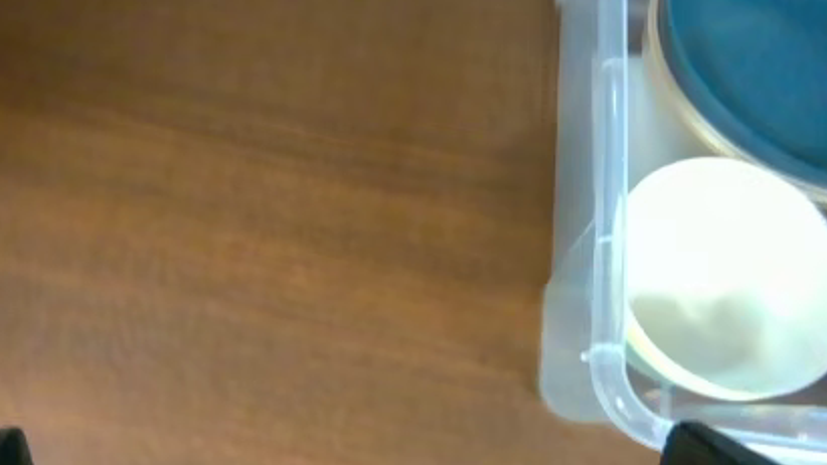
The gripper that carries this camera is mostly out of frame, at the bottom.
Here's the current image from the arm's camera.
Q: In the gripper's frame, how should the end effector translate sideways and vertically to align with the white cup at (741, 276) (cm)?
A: Move 21.5 cm right and 11.1 cm down.
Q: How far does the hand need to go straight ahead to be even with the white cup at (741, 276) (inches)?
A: About 9.6 in.
